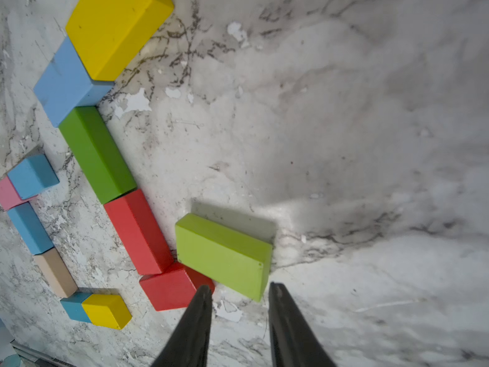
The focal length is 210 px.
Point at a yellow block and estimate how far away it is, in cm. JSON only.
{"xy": [104, 308], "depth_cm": 22.0}
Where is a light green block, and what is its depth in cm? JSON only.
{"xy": [228, 256], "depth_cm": 11.6}
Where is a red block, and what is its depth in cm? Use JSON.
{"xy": [129, 210], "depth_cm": 14.7}
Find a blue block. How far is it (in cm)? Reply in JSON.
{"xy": [65, 89], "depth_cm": 13.3}
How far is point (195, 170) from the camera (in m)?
0.13
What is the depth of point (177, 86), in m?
0.12
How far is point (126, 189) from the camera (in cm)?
14.9
